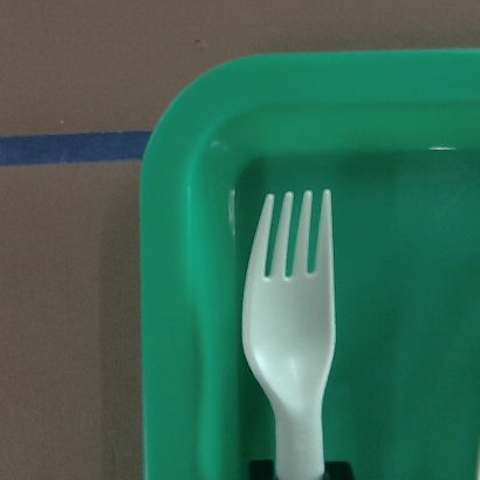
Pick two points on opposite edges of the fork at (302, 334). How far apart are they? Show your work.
True span: about 2.5 cm
Opposite edges: (242, 334), (335, 334)
Span in the image = 335 - 242 = 93 px
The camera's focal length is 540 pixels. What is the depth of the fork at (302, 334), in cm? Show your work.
Depth = focal length * true span / span in the image = 540 * 2.5 / 93 = 14.5 cm
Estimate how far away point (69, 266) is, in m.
0.181
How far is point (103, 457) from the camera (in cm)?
17.9
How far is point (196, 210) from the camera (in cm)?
15.2
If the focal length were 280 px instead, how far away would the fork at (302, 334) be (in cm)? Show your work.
Depth = focal length * true span / span in the image = 280 * 2.5 / 93 = 7.5 cm
